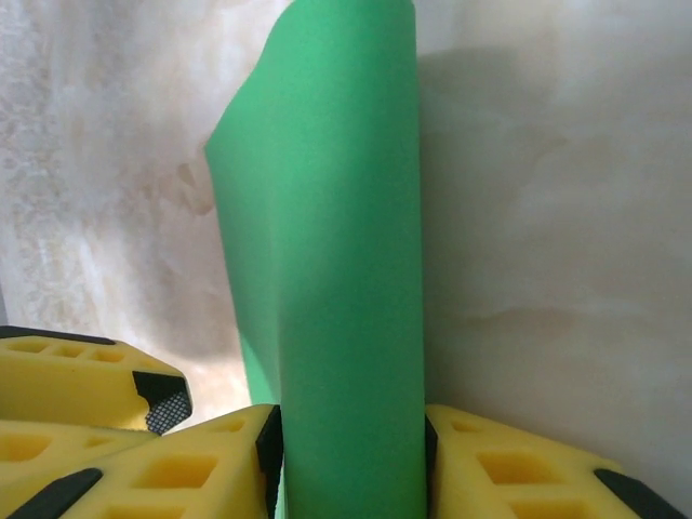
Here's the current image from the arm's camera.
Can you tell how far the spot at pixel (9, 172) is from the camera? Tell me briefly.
From the viewpoint of this photo, the spot at pixel (9, 172) is 38.0 centimeters away.
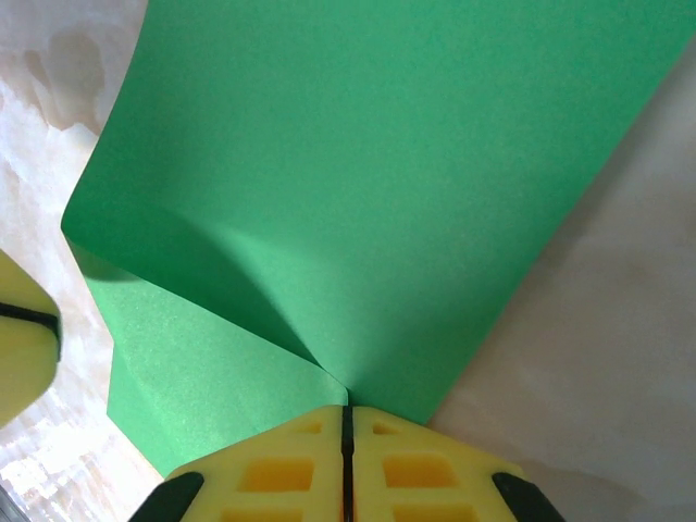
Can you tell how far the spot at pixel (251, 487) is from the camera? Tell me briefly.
From the viewpoint of this photo, the spot at pixel (251, 487) is 6.7 centimeters away.
